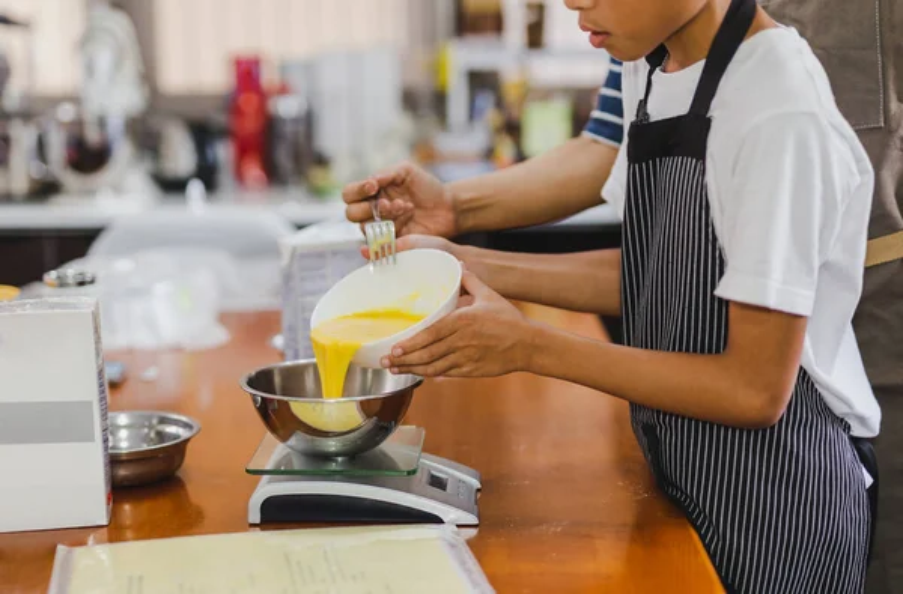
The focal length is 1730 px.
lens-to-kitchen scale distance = 1.50 metres.
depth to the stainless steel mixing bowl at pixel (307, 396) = 1.60 metres.
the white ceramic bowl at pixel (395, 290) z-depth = 1.60 metres.
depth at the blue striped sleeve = 1.90 metres.
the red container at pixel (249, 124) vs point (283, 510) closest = Point (283, 510).
